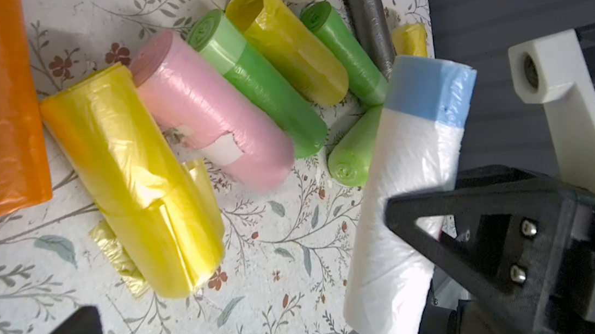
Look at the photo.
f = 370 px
Query: As seen in the picture, which way should the gripper move horizontally to close the gap between itself and the pink roll located at (190, 99)?
Result: left
Query: In the camera view, which horizontal direction from the gripper is the yellow roll located at (154, 196) in?
Result: left
Query: Does 200 millimeters of forward motion undershoot the yellow roll located at (154, 196), in terms of where the gripper's fingertips end up? True or false?
Result: false
Query: If someone slid the pink roll located at (190, 99) over to the yellow roll located at (154, 196), would it travel up or down in the frame?
Result: down
